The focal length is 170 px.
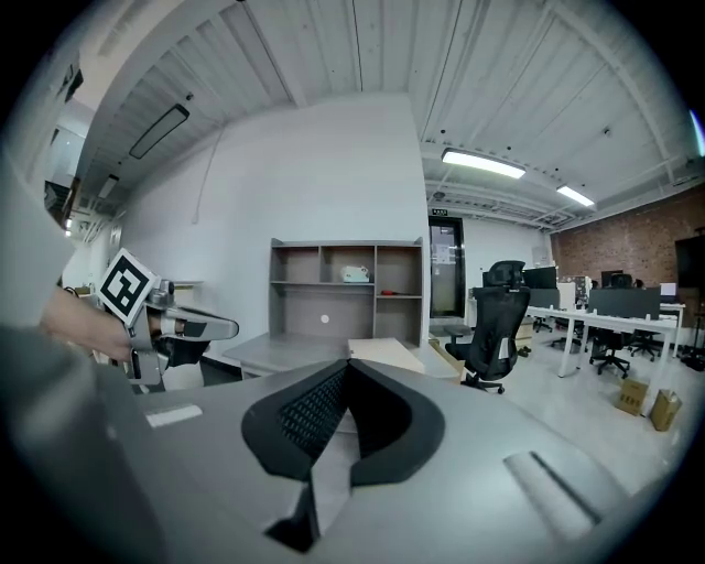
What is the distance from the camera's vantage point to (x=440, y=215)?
9.290 feet

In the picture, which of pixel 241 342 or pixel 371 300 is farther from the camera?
pixel 241 342

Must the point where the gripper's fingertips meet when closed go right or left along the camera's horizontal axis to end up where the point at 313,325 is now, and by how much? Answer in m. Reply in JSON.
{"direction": "left", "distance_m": 0.229}

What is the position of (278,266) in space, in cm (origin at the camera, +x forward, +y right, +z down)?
(99.2, -45.5, -8.5)

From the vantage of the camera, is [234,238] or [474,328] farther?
[474,328]

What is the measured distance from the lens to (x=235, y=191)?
3.650 ft

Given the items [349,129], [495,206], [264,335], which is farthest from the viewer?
[495,206]

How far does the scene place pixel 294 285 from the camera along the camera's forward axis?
1033 millimetres

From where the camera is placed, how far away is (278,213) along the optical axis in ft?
3.462

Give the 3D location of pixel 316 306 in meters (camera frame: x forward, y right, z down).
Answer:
(1.016, -0.212, 0.170)

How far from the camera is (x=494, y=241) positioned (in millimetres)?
3176

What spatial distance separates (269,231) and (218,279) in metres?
0.575

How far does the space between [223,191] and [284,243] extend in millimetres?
903

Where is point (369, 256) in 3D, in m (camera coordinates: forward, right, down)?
(0.991, 0.113, -0.142)

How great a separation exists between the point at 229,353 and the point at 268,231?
0.794 meters

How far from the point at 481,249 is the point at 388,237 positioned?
361.4 cm

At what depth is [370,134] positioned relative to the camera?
1016mm

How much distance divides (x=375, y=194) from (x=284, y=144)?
0.889 meters

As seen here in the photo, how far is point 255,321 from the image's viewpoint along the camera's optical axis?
1.056m

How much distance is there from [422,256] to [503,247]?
13.344ft

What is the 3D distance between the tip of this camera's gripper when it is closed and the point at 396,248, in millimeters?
865

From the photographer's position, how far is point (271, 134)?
1.106 m

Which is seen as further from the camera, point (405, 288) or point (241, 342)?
point (241, 342)

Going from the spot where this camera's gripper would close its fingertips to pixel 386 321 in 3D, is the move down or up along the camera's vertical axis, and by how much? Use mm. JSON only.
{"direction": "down", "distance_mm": 196}

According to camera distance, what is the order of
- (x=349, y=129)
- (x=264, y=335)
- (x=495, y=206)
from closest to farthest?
(x=264, y=335) → (x=349, y=129) → (x=495, y=206)

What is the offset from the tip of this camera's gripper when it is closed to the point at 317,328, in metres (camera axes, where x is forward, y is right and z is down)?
(0.905, -0.200, 0.257)

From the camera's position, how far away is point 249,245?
3.520ft
